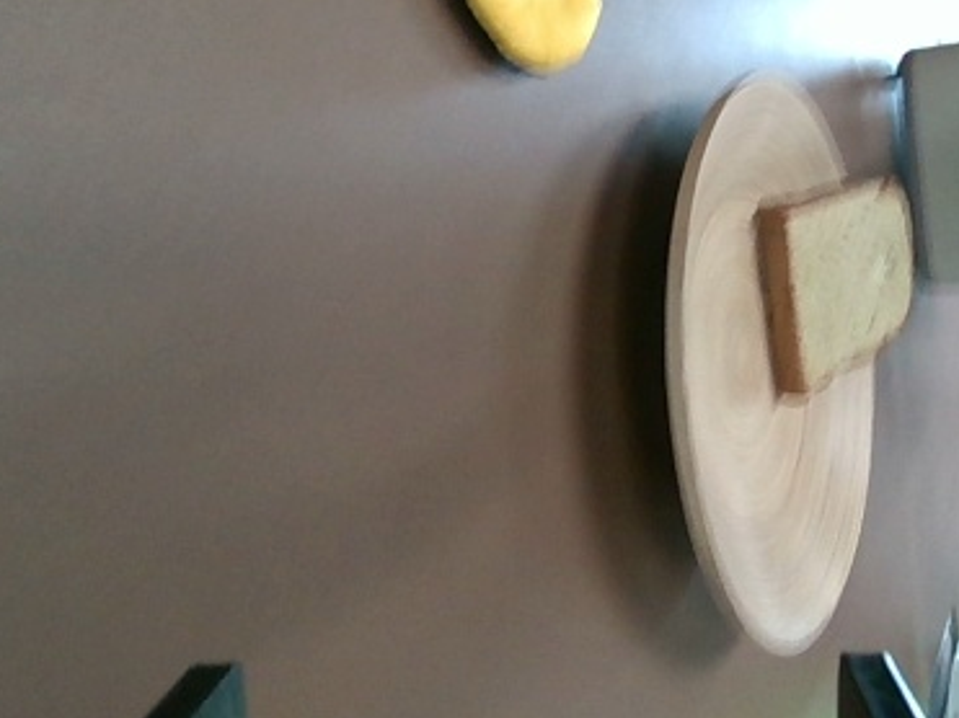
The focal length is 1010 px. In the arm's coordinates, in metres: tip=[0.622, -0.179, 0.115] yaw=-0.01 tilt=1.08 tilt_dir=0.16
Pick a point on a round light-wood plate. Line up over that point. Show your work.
Round light-wood plate: pixel (771, 468)
Spot straight below the gripper: (77, 600)
Error right in the image ≈ 0.390 m
Error up in the image ≈ -0.009 m, after correcting for the viewing angle (in raw pixels, the point is above the landing spot)
Image right, in the arm's axes = (cos(yaw), sin(yaw)) = (cos(-0.01), sin(-0.01)) = (1.000, -0.010)
Image up, in the arm's axes = (-sin(yaw), cos(yaw)) = (0.010, 1.000)
Move = error right · image right + error up · image up = 0.390 · (1.000, -0.010) + (-0.009) · (0.010, 1.000) = (0.390, -0.013) m
Target = tip + move = (0.622, -0.179) + (0.390, -0.013) = (1.012, -0.192) m
Distance to move = √(0.390² + (-0.013)²) = 0.390 m
Already lined up (within 0.02 m)? 0.390 ≥ 0.02, so no
